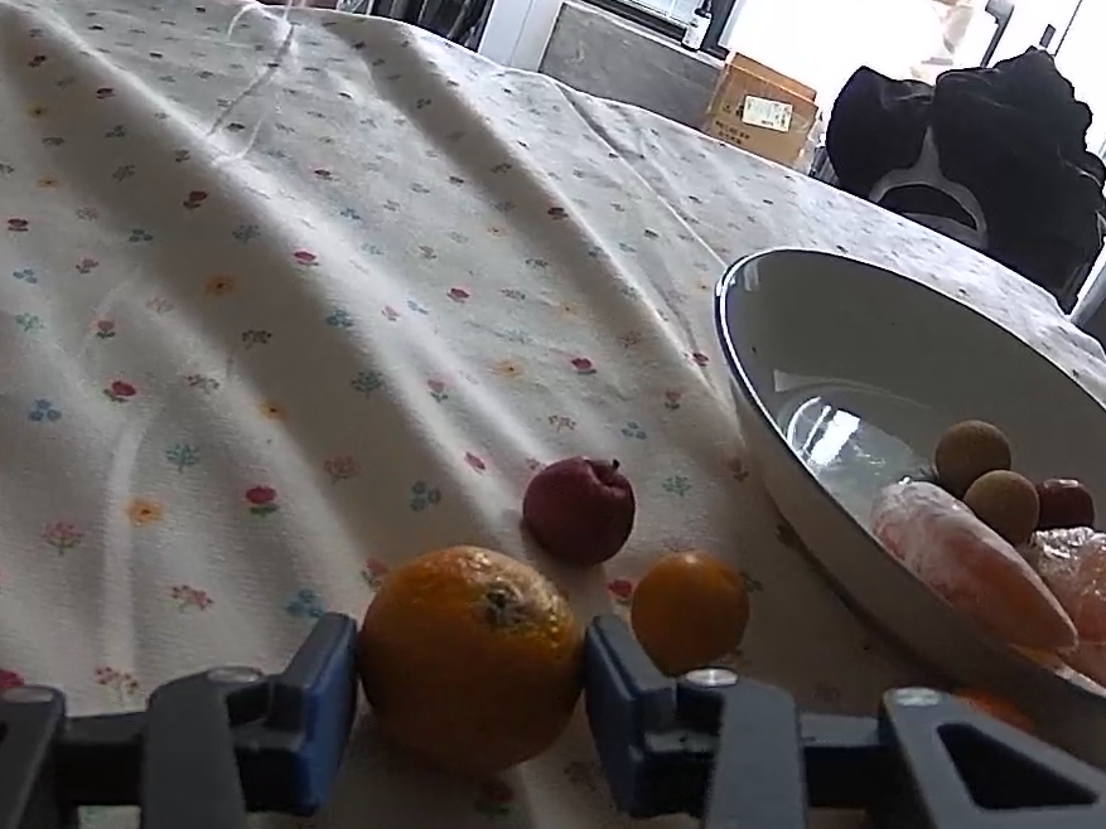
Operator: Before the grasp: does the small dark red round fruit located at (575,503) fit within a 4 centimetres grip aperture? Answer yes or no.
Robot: yes
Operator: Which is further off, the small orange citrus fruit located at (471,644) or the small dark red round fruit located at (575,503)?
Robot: small dark red round fruit
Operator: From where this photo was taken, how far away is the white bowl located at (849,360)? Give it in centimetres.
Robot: 31.3
